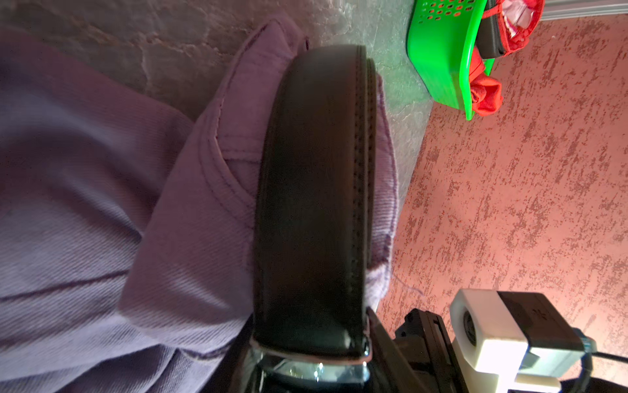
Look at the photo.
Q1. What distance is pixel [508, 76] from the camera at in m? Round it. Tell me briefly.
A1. From the viewpoint of this photo, pixel [508, 76] is 0.55 m away.

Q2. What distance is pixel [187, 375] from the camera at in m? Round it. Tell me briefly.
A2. From the viewpoint of this photo, pixel [187, 375] is 0.14 m away.

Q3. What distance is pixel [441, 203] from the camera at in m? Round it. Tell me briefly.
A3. From the viewpoint of this photo, pixel [441, 203] is 0.65 m away.

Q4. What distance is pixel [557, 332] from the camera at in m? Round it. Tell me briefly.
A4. From the viewpoint of this photo, pixel [557, 332] is 0.12 m away.

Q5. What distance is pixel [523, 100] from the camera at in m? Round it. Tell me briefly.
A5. From the viewpoint of this photo, pixel [523, 100] is 0.53 m away.

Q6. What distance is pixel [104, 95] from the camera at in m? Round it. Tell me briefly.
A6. From the viewpoint of this photo, pixel [104, 95] is 0.09 m away.

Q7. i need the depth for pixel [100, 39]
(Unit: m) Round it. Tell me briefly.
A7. Measured from the camera, pixel [100, 39] is 0.10 m away.

